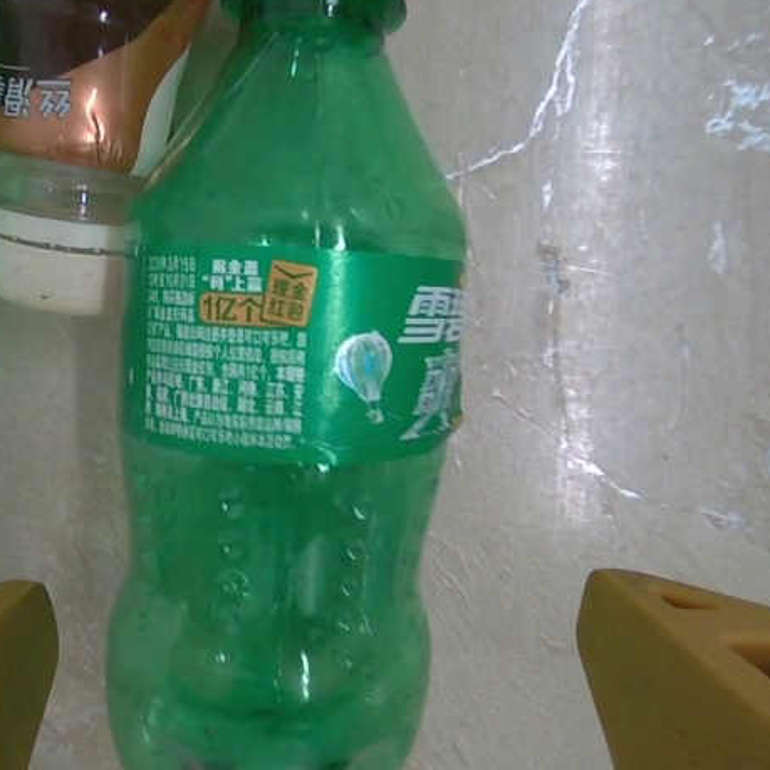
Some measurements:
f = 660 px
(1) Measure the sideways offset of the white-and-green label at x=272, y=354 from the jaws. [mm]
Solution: 6 millimetres left
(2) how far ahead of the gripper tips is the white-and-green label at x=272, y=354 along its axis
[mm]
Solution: 15 millimetres
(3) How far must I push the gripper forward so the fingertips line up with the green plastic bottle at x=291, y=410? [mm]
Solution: 12 millimetres
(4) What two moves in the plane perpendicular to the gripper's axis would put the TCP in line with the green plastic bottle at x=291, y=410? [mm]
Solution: 3 millimetres left / 25 millimetres up
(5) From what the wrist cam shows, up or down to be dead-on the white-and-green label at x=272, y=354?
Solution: Up
